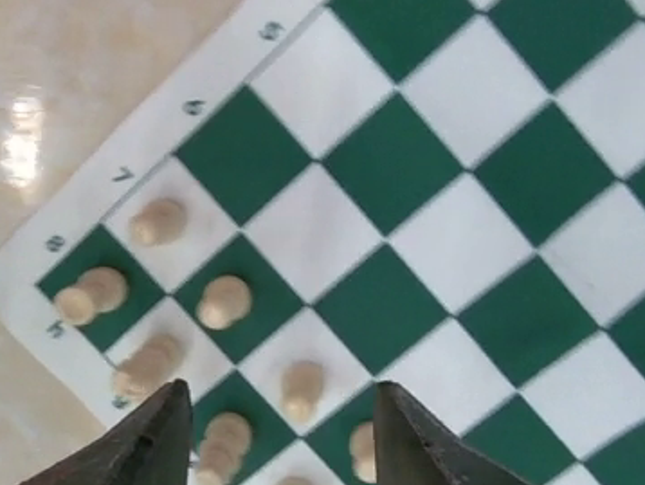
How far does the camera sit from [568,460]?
260mm

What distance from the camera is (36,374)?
273mm

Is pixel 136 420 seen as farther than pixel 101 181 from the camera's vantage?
No

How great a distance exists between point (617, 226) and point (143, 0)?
7.20 inches

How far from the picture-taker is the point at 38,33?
0.840 feet

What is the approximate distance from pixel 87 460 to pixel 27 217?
0.627ft

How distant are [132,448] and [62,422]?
196 mm

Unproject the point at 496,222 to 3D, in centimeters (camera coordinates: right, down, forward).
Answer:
(6.1, -0.7, 25.1)

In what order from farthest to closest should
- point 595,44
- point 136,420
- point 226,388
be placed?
1. point 226,388
2. point 595,44
3. point 136,420

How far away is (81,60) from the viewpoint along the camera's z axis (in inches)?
10.08

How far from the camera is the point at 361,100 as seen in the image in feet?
0.818

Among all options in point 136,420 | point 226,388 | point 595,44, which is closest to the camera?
point 136,420

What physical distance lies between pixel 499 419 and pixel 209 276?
4.73 inches

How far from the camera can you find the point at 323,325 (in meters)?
0.261

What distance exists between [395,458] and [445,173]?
0.484ft

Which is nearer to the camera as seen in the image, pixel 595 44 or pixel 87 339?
pixel 595 44

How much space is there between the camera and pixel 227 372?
266mm

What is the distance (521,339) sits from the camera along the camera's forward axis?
0.256 metres

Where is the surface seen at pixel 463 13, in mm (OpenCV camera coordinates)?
(47, -76, 244)

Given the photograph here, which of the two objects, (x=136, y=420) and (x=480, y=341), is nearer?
(x=136, y=420)

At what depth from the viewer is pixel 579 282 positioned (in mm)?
251

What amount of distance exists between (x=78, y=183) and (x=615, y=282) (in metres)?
0.197

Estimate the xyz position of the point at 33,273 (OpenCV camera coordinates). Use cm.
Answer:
(-11.1, 1.2, 26.6)
